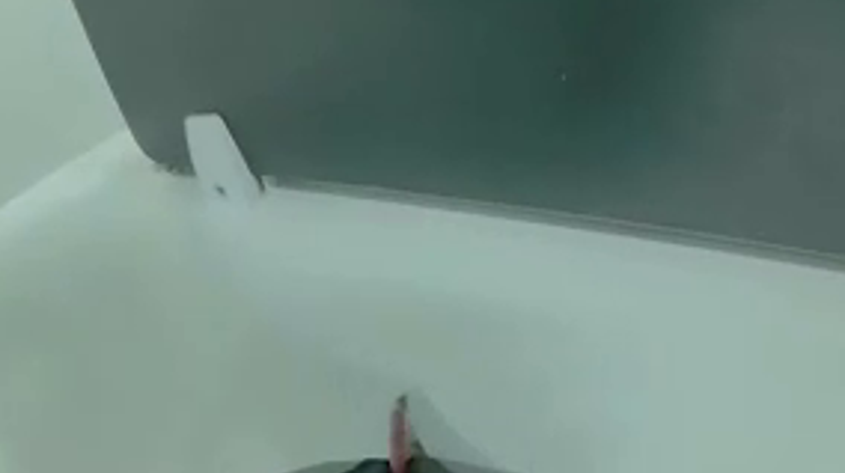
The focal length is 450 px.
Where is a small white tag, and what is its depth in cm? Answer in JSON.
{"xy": [224, 156], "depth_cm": 25.6}
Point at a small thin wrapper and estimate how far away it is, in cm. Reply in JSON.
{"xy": [400, 441], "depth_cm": 13.6}
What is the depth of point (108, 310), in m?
0.211
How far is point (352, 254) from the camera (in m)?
0.216
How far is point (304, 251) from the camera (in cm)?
22.5
